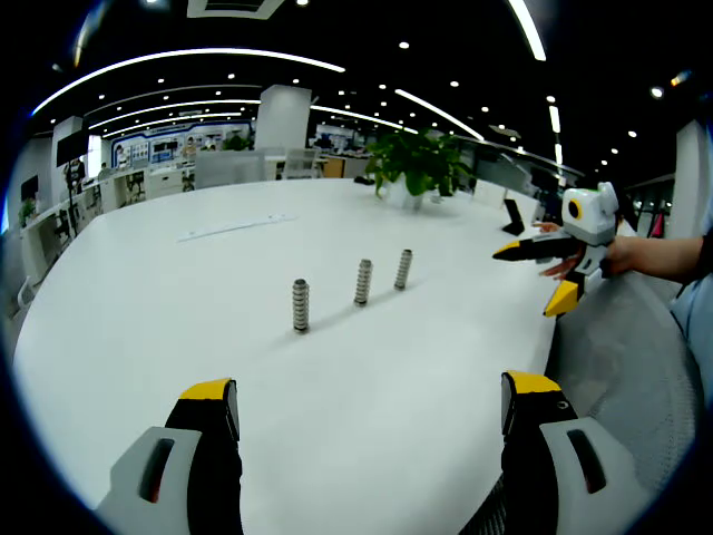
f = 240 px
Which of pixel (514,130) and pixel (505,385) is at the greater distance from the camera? pixel (514,130)
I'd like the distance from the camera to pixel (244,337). 8.3 inches
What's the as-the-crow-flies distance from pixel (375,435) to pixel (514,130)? 265.0 inches
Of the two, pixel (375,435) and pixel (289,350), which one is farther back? pixel (289,350)
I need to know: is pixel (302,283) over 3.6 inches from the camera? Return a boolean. true
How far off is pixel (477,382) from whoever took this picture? 7.8 inches
